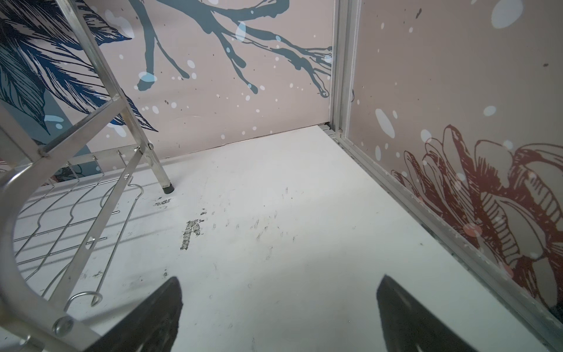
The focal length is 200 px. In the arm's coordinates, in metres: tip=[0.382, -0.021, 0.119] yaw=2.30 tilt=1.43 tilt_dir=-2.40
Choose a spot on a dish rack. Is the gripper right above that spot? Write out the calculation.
Dish rack: at (51, 321)
Spot straight below the gripper: below the image
Offset right in the image ~ -0.131 m
Offset up in the image ~ 0.000 m
Image right, in the arm's axes = (cos(yaw), sin(yaw)) = (cos(2.30), sin(2.30)) = (-0.666, 0.746)
Image up, in the arm's axes = (-sin(yaw), cos(yaw)) = (-0.746, -0.666)
Move = offset right * image right + offset up * image up = -0.131 * (-0.666, 0.746) + 0.000 * (-0.746, -0.666) = (0.087, -0.098) m
Goal = tip + move = (0.382, -0.021) + (0.087, -0.098) = (0.469, -0.119) m
Distance to move = sqrt(0.087**2 + (-0.098)**2) = 0.131 m
Lined up (within 0.02 m)? 0.131 >= 0.02, so no
